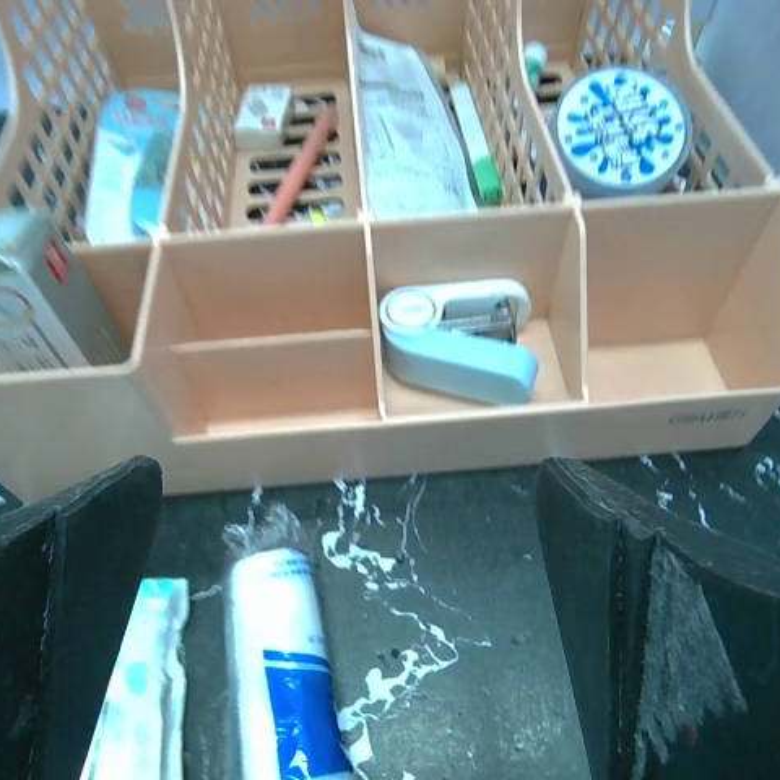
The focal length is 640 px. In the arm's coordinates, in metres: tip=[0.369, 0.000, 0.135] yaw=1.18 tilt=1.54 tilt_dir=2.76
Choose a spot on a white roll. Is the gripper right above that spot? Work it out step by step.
White roll: at (280, 678)
Going straight down, the gripper lands at: (377, 629)
Error right in the image ~ -0.030 m
Error up in the image ~ -0.024 m
Image right, in the arm's axes = (cos(yaw), sin(yaw)) = (cos(1.18), sin(1.18)) = (0.381, 0.925)
Image up, in the arm's axes = (-sin(yaw), cos(yaw)) = (-0.925, 0.381)
Move = error right * image right + error up * image up = -0.030 * (0.381, 0.925) + (-0.024) * (-0.925, 0.381) = (0.011, -0.037) m
Target = tip + move = (0.369, 0.000) + (0.011, -0.037) = (0.380, -0.037) m
Distance to move = sqrt(0.011**2 + (-0.037)**2) = 0.039 m
Lined up (within 0.02 m)? 0.039 >= 0.02, so no
